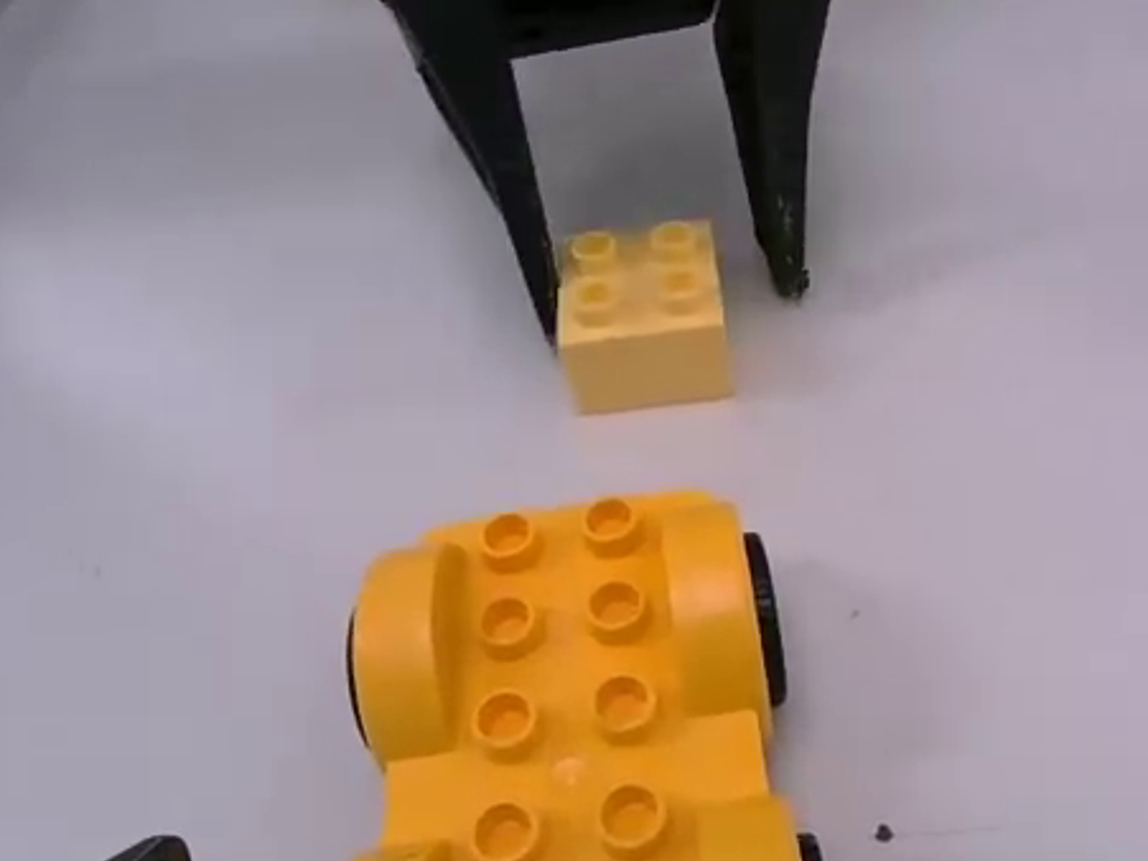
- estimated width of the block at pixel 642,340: 3.2 cm
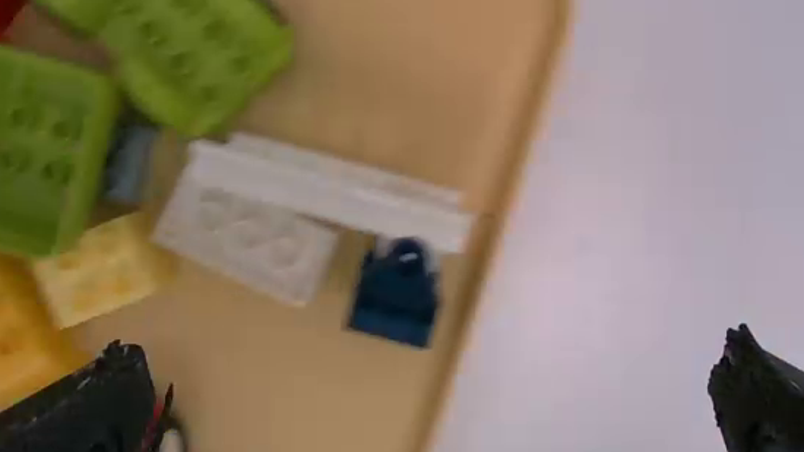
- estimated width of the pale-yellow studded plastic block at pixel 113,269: 3.0 cm
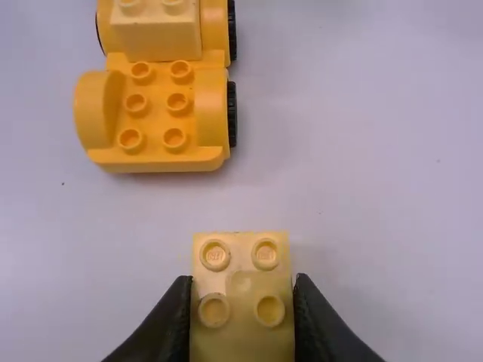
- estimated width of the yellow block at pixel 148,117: 5.4 cm
